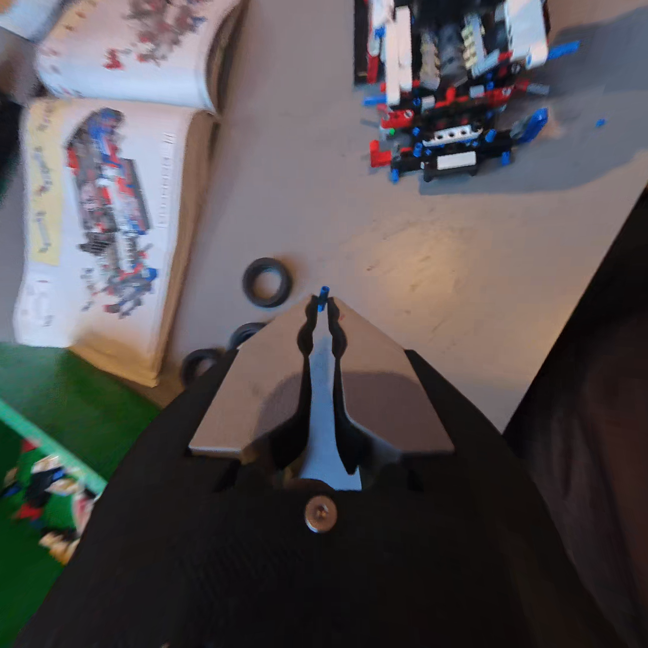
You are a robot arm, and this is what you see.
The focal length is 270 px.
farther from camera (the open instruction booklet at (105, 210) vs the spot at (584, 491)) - The open instruction booklet at (105, 210)
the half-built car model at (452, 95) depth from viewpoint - 0.19 metres
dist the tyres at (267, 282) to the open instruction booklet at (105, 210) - 0.18 metres
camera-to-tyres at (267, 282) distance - 0.25 metres
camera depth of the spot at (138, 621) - 0.04 metres
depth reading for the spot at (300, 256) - 0.24 metres
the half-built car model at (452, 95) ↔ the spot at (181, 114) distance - 0.22 metres
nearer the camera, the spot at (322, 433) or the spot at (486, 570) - The spot at (486, 570)
